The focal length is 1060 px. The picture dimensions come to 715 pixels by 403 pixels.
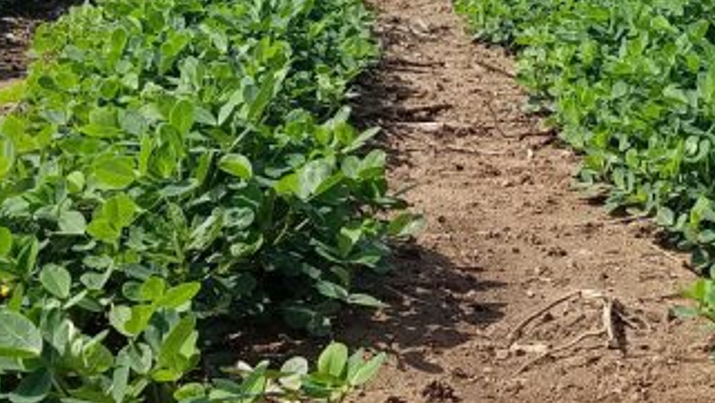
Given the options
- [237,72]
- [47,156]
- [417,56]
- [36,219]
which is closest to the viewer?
[36,219]

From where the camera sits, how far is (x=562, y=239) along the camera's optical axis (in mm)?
4546

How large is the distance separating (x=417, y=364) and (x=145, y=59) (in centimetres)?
222

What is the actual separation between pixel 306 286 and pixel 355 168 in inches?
16.2

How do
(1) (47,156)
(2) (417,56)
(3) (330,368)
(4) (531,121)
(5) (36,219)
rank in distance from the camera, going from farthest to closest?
1. (2) (417,56)
2. (4) (531,121)
3. (1) (47,156)
4. (5) (36,219)
5. (3) (330,368)

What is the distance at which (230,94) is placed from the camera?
400 centimetres

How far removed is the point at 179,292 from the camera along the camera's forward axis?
2531mm

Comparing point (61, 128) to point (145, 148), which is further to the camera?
point (61, 128)

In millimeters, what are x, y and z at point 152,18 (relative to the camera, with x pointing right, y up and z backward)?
(-1114, 1019, -6110)

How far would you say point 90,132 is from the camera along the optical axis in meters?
3.78

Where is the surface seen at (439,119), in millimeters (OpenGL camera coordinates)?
(519, 517, -6670)

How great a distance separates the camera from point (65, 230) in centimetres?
308

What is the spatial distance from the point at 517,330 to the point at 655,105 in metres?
1.64

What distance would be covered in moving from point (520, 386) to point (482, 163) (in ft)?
8.47

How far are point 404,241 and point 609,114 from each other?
1393mm

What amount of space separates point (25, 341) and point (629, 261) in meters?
2.59

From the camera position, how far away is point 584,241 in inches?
178

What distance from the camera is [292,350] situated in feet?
11.1

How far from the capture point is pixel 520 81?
692 centimetres

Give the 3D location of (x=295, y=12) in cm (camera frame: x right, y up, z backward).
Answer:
(-37, 115, -651)

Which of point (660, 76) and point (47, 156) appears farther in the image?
point (660, 76)

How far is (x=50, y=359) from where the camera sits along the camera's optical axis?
2.42m

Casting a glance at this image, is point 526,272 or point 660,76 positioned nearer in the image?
point 526,272
